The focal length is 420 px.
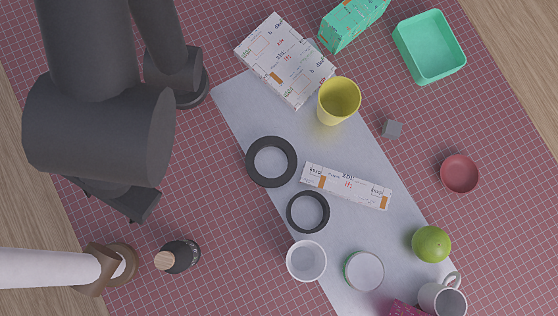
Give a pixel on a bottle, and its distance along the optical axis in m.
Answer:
[177, 256], 0.720 m

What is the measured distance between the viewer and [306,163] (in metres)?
0.91

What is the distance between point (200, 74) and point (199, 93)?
55 mm

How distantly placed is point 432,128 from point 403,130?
0.232 ft

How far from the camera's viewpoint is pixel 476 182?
94.4cm

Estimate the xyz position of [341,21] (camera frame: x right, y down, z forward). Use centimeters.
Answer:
(13.7, -29.8, 91.4)

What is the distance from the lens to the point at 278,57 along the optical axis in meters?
0.96

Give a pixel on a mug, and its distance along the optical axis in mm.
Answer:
[445, 299], 910 mm

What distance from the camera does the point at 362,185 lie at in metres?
0.91

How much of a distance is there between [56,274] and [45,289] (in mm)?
1040

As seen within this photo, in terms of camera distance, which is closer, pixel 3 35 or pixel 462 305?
pixel 462 305

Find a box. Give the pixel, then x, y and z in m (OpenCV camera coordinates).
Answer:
[345,186], at (0.145, 0.062, 0.909)

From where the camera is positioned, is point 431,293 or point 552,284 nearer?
point 431,293

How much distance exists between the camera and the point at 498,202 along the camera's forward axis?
958 mm

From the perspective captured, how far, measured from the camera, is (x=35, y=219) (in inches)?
59.72

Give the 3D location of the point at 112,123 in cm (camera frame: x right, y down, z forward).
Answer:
(-13.1, -2.7, 32.9)

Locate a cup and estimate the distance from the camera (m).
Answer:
[337,100], 0.966 m

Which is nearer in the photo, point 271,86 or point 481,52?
point 271,86

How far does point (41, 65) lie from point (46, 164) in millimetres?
739

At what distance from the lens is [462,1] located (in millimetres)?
1762

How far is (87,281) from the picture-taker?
27.88 inches
